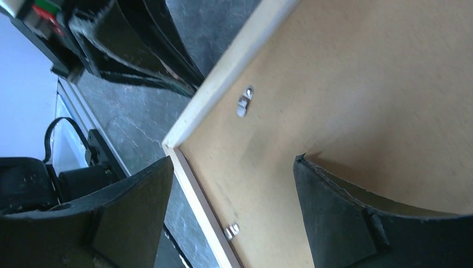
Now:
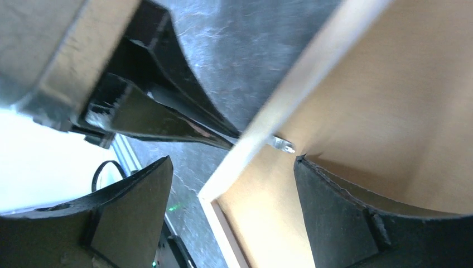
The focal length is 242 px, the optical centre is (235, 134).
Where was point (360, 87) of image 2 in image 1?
[311, 26]
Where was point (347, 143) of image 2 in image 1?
[298, 76]
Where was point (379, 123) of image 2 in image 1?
[324, 57]
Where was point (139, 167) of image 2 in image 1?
[98, 126]
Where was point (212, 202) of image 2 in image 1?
[174, 148]
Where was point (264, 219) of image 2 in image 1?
[224, 156]
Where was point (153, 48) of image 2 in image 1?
out of view
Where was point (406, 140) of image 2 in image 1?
[343, 70]
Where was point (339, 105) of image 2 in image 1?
[293, 43]
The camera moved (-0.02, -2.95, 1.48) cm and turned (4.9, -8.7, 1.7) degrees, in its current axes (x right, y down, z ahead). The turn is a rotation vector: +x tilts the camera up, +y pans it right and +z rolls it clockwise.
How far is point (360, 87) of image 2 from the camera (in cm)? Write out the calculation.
Same point in image 1: (311, 26)
Lens distortion: small
Corrected for the turn = (311, 26) rotated by (-4.9, 8.7, -1.7) degrees = (347, 42)
Parallax in y = 42 − 87 = -45 px
Pixels from centre = 42 − 134 = -92 px
Depth = (focal length × move down − pixels from centre × move ahead) / parallax = (242 × (-2.95) − (-92) × 1.48) / (-45) = (-713.9 − (-136.16)) / (-45) = -577.74 / (-45) = 12.8 cm
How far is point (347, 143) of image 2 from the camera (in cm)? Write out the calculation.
Same point in image 1: (298, 76)
Lens distortion: small
Corrected for the turn = (298, 76) rotated by (-4.9, 8.7, -1.7) degrees = (336, 93)
Parallax in y = 93 − 143 = -50 px
Pixels from centre = 93 − 134 = -41 px
Depth = (focal length × move down − pixels from centre × move ahead) / parallax = (242 × (-2.95) − (-41) × 1.48) / (-50) = (-713.9 − (-60.68)) / (-50) = -653.22 / (-50) = 13.1 cm
